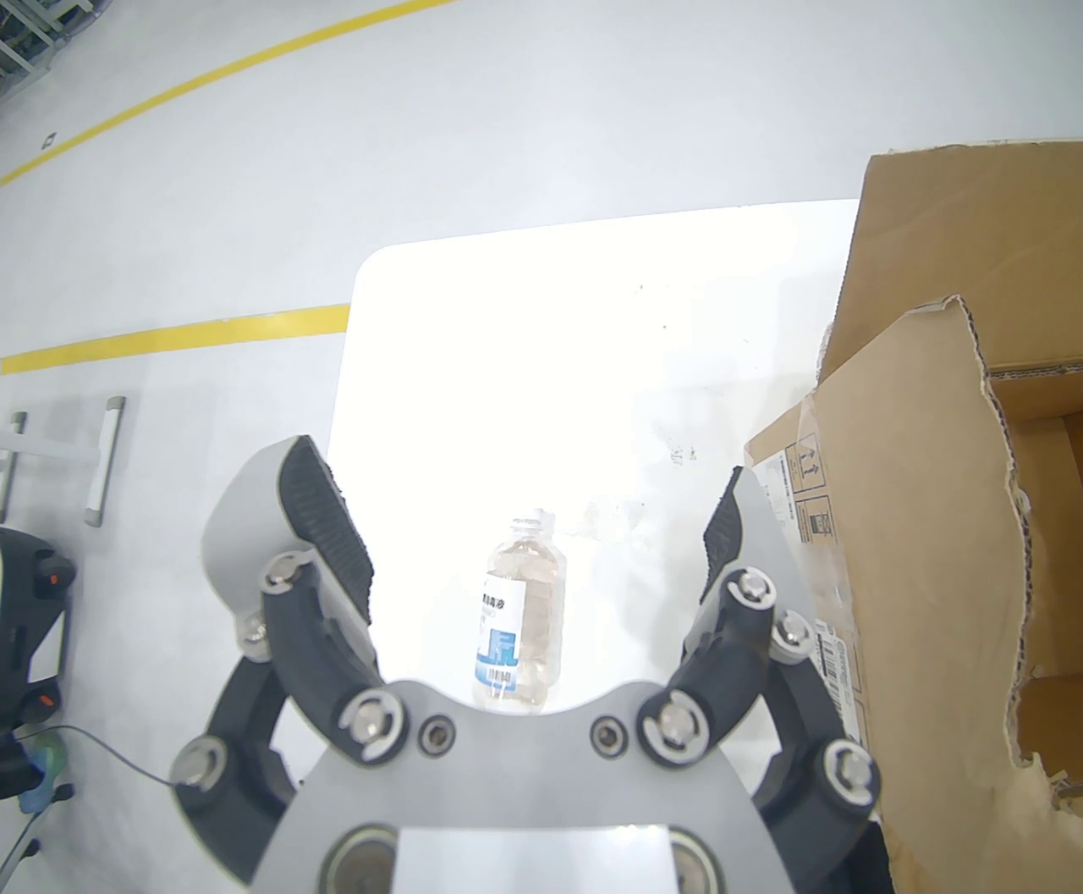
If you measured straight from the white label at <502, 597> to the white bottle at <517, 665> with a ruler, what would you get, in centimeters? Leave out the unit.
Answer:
5.7
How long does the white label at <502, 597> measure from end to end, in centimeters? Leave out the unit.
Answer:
8.9
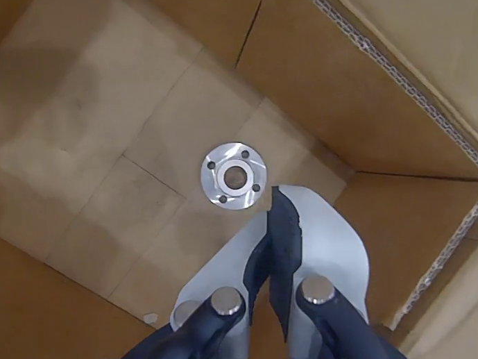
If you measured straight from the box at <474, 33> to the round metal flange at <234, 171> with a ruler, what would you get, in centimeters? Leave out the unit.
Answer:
19.9
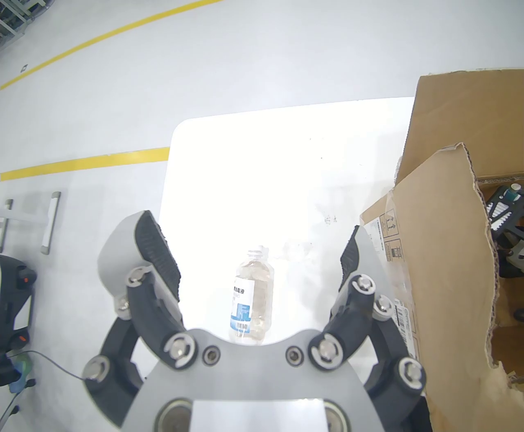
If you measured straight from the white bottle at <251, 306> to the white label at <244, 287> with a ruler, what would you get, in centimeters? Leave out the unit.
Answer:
3.5
